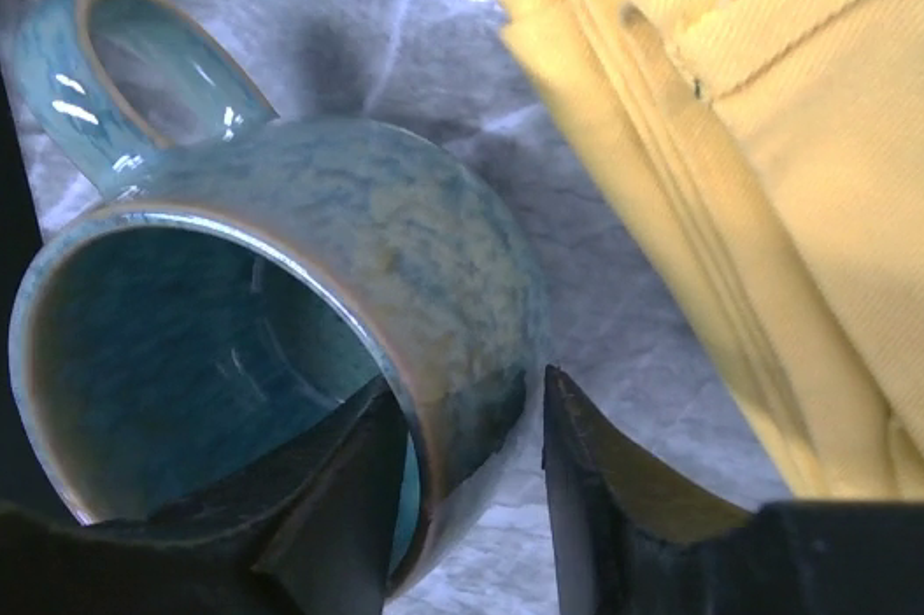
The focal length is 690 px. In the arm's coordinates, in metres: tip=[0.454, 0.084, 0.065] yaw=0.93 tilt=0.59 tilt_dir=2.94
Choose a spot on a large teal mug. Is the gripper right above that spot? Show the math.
Large teal mug: at (346, 263)
Going straight down, the gripper lands at: (472, 385)
Error right in the image ≈ -0.010 m
Error up in the image ≈ 0.036 m
Image right, in the arm's axes = (cos(yaw), sin(yaw)) = (cos(0.93), sin(0.93)) = (0.598, 0.802)
Image up, in the arm's axes = (-sin(yaw), cos(yaw)) = (-0.802, 0.598)
Move = error right × image right + error up × image up = -0.010 × (0.598, 0.802) + 0.036 × (-0.802, 0.598) = (-0.035, 0.014) m
Target = tip + move = (0.454, 0.084) + (-0.035, 0.014) = (0.419, 0.098) m
Distance to move = √((-0.035)² + 0.014²) = 0.038 m
Lined up (within 0.02 m)? 0.038 ≥ 0.02, so no
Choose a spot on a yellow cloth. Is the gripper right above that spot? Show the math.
Yellow cloth: at (789, 74)
Going straight down, the gripper lands at: (472, 385)
Error right in the image ≈ 0.056 m
Error up in the image ≈ 0.064 m
Image right, in the arm's axes = (cos(yaw), sin(yaw)) = (cos(0.93), sin(0.93)) = (0.598, 0.802)
Image up, in the arm's axes = (-sin(yaw), cos(yaw)) = (-0.802, 0.598)
Move = error right × image right + error up × image up = 0.056 × (0.598, 0.802) + 0.064 × (-0.802, 0.598) = (-0.018, 0.083) m
Target = tip + move = (0.454, 0.084) + (-0.018, 0.083) = (0.436, 0.167) m
Distance to move = √((-0.018)² + 0.083²) = 0.085 m
Lined up (within 0.02 m)? 0.085 ≥ 0.02, so no
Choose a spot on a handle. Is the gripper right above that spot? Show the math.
Handle: at (69, 91)
Going straight down, the gripper lands at: (472, 385)
Error right in the image ≈ -0.065 m
Error up in the image ≈ 0.062 m
Image right, in the arm's axes = (cos(yaw), sin(yaw)) = (cos(0.93), sin(0.93)) = (0.598, 0.802)
Image up, in the arm's axes = (-sin(yaw), cos(yaw)) = (-0.802, 0.598)
Move = error right × image right + error up × image up = -0.065 × (0.598, 0.802) + 0.062 × (-0.802, 0.598) = (-0.089, -0.015) m
Target = tip + move = (0.454, 0.084) + (-0.089, -0.015) = (0.365, 0.069) m
Distance to move = √((-0.089)² + (-0.015)²) = 0.090 m
Lined up (within 0.02 m)? 0.090 ≥ 0.02, so no
